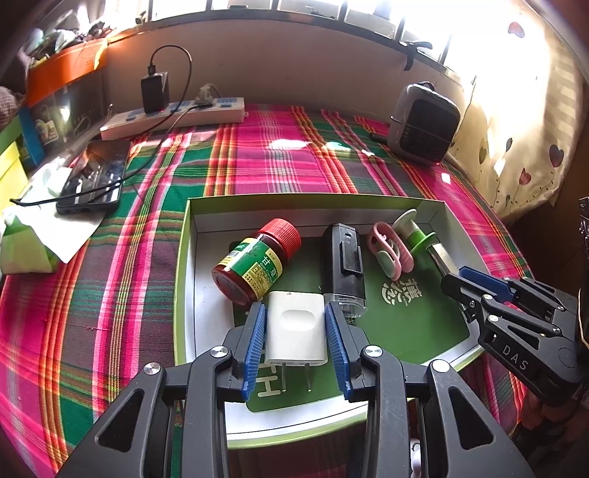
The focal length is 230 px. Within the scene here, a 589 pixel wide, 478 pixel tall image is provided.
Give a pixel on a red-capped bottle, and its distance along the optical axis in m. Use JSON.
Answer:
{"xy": [257, 265], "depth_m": 0.122}

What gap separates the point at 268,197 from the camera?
0.509 ft

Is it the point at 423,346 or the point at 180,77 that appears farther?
the point at 180,77

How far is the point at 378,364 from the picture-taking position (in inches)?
2.69

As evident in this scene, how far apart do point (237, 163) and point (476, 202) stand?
407 mm

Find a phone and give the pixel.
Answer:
(94, 176)

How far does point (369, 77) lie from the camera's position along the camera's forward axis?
37.7 centimetres

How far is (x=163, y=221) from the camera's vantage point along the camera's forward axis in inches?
6.55

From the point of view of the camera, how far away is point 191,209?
14.6 centimetres

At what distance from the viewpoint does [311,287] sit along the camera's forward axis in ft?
0.502

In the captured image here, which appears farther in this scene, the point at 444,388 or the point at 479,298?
the point at 479,298

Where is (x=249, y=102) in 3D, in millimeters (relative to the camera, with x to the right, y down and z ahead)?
(-95, -319, 409)

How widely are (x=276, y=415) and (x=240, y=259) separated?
0.089 m

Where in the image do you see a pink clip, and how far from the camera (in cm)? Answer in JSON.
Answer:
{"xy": [388, 250], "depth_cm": 16.4}

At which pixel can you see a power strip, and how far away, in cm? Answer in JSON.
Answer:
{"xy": [224, 113], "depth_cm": 28.8}

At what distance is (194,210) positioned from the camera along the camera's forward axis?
0.148 m

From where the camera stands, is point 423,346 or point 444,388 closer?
point 444,388

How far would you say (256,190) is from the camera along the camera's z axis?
208 mm

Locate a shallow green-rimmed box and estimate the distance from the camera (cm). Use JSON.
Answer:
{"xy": [182, 265], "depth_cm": 11.6}

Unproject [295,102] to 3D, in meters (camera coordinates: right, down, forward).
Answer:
(0.003, -0.323, 0.419)

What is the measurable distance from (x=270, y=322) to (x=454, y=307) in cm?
16.3

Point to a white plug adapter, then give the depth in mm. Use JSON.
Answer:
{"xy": [296, 331], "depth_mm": 113}

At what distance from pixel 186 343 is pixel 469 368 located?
8.23 inches
